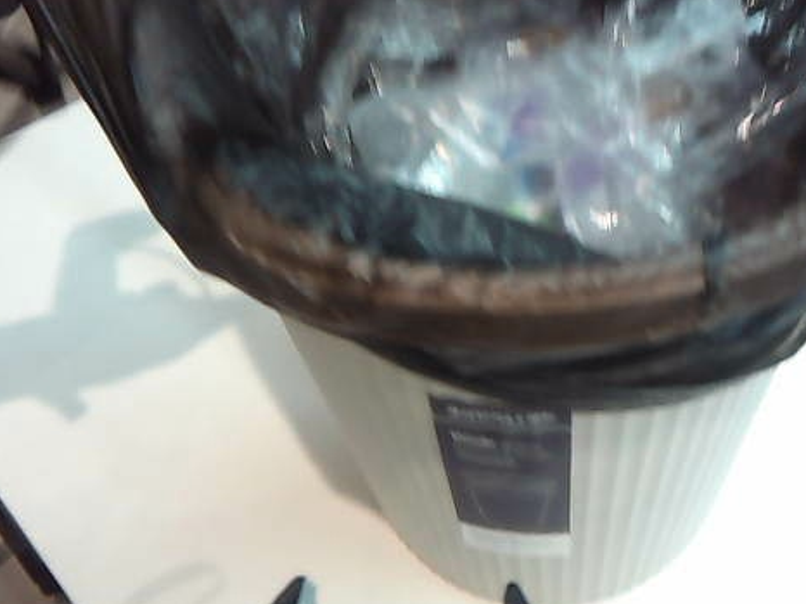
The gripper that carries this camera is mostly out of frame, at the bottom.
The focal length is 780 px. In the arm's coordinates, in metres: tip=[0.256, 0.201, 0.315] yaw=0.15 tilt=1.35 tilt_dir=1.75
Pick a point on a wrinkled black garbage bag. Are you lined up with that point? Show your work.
Wrinkled black garbage bag: pixel (509, 295)
Where the gripper would land if lowered vertically: below the picture
Error right in the picture ~ 0.011 m
Error up in the picture ~ 0.080 m
Picture right, in the arm's axes = (cos(yaw), sin(yaw)) = (cos(0.15), sin(0.15)) = (0.989, 0.149)
Picture up, in the arm's axes = (-sin(yaw), cos(yaw)) = (-0.149, 0.989)
Move = error right * picture right + error up * picture up = 0.011 * (0.989, 0.149) + 0.080 * (-0.149, 0.989) = (-0.001, 0.081) m
New position = tip + move = (0.256, 0.201) + (-0.001, 0.081) = (0.255, 0.282) m
Distance to move = sqrt((-0.001)**2 + 0.081**2) = 0.081 m
Lined up (within 0.02 m)? 0.081 >= 0.02, so no
